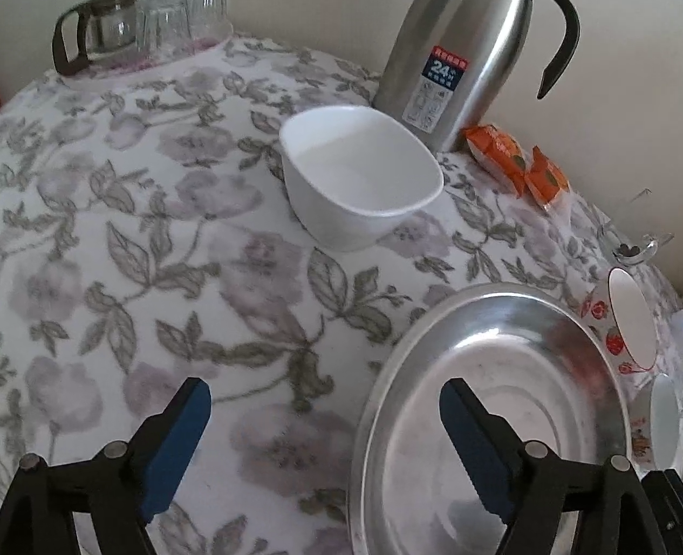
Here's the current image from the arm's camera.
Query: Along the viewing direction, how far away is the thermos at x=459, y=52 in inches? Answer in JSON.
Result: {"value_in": 9.6}
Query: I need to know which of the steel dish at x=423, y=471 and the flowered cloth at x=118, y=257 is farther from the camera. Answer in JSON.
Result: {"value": "flowered cloth"}
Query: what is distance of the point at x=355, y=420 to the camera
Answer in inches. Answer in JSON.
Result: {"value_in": 7.4}
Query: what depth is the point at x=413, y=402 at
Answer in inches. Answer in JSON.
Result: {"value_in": 6.9}
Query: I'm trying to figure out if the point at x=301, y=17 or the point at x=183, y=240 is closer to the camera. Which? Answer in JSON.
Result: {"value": "point at x=183, y=240"}
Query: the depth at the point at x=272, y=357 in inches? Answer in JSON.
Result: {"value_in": 7.7}
